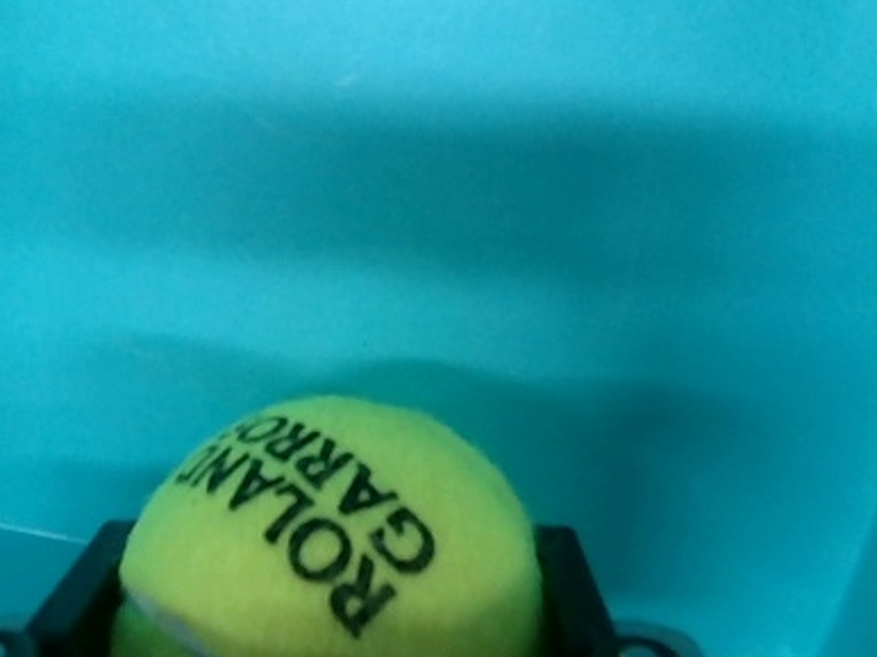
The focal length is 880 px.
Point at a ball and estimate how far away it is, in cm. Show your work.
Location: (330, 621)
Edges: (126, 592), (539, 592)
Span in the image = 539 - 126 = 413 px
True span ~ 6.0 cm
Depth = focal length * true span / span in the image = 880 * 6.0 / 413 = 12.8 cm
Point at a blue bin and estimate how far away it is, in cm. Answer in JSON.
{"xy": [612, 87], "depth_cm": 16.1}
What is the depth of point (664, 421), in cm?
17.8
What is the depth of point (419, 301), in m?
0.173
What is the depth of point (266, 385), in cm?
17.7
